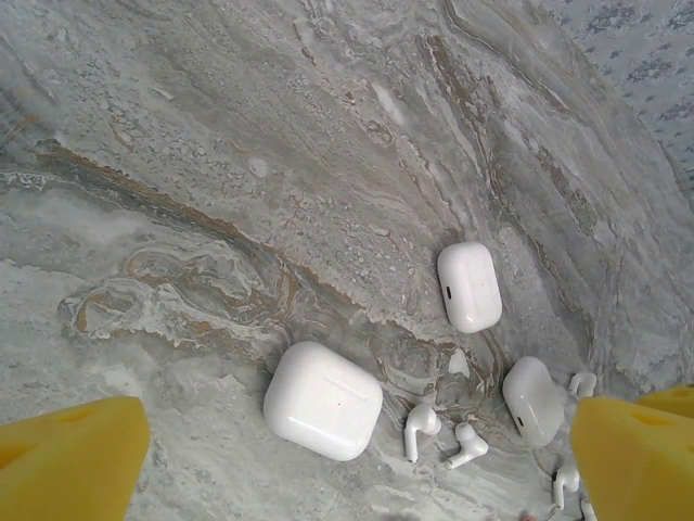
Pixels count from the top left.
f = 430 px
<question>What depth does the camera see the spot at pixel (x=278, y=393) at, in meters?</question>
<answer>Roughly 0.186 meters.</answer>
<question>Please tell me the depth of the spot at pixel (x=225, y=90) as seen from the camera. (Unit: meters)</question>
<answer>0.212 meters, roughly.</answer>
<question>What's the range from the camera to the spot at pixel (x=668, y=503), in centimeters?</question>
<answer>Maybe 6.7 centimeters.</answer>
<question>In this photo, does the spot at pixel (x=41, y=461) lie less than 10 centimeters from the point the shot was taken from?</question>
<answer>Yes</answer>
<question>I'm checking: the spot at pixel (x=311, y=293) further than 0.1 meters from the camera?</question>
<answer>Yes</answer>
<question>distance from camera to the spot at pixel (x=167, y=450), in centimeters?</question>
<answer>Approximately 16.9 centimeters.</answer>
